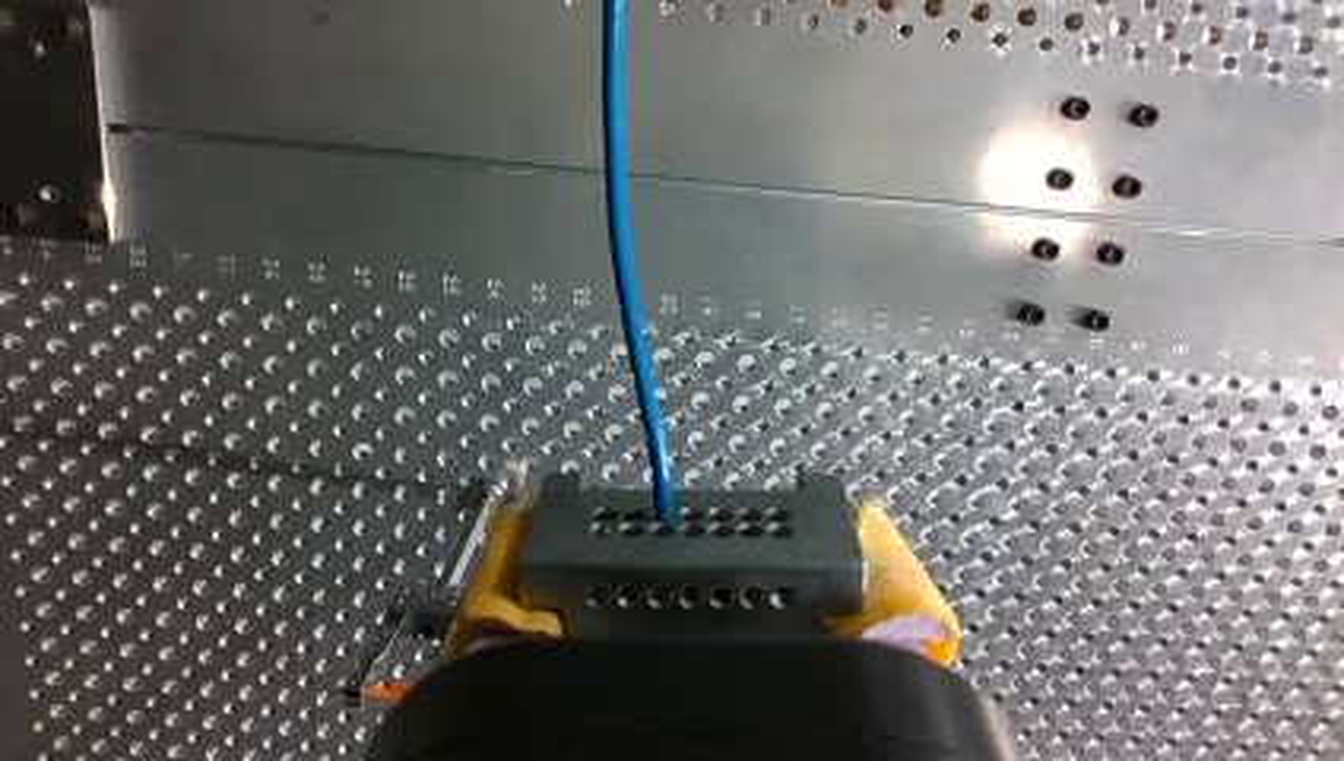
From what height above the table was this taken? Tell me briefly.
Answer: It's 0.432 metres up.
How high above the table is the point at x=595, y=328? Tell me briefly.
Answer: Its height is 0.000 metres.
